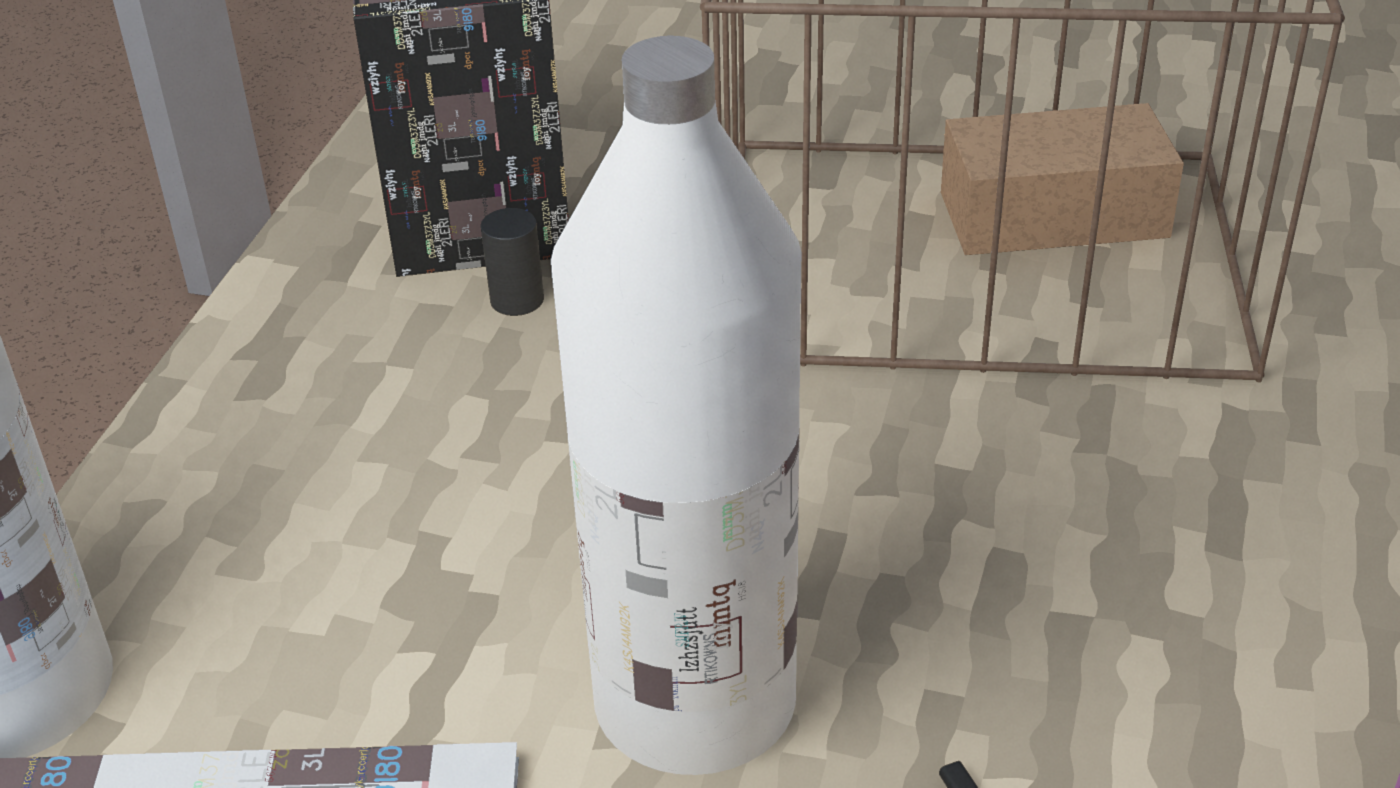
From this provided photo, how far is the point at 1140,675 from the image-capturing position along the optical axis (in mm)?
782

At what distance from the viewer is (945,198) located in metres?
1.063

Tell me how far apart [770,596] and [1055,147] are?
0.422 m

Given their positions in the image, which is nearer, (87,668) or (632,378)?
(632,378)

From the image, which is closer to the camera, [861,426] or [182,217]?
[861,426]

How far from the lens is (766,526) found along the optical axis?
0.673m

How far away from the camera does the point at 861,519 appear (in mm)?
862

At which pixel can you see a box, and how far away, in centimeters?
(1060,178), 99.9 centimeters

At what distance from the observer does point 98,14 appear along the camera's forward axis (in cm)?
269.3

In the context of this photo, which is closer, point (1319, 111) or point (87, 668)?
point (87, 668)

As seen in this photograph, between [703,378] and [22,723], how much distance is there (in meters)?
0.348

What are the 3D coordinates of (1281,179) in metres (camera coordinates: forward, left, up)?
(1.078, -0.349, 0.129)

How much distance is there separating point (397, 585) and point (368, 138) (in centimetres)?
40.2

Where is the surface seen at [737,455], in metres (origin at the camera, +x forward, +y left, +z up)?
(0.640, -0.013, -0.022)

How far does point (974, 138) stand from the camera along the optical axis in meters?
1.025

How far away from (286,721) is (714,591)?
21.8cm

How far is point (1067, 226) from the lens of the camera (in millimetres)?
1020

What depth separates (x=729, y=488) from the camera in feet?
2.127
